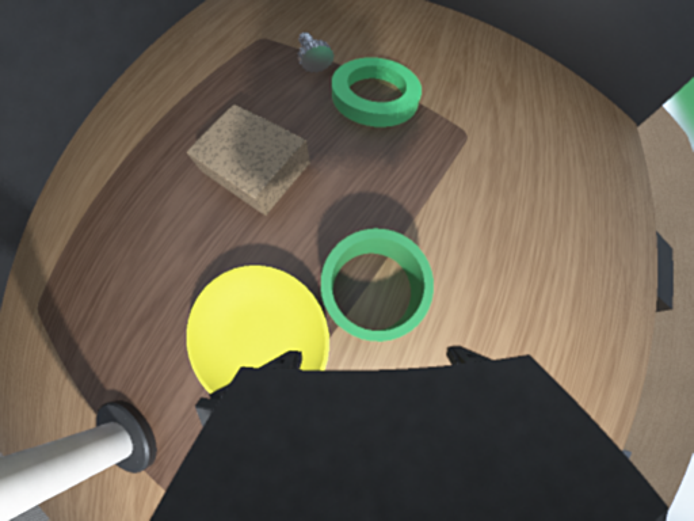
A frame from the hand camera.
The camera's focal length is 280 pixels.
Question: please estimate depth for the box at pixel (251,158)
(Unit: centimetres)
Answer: 25.5cm

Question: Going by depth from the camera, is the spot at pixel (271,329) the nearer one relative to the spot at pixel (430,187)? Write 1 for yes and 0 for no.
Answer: 1

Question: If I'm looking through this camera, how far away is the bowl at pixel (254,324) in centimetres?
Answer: 25.7cm

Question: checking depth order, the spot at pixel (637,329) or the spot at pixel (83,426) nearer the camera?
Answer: the spot at pixel (83,426)

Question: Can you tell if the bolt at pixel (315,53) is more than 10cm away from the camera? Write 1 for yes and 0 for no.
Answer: 1

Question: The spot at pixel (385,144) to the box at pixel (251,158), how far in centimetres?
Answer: 15.4cm

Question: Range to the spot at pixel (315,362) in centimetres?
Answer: 23.8cm

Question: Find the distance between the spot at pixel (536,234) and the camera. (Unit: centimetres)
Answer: 29.2cm

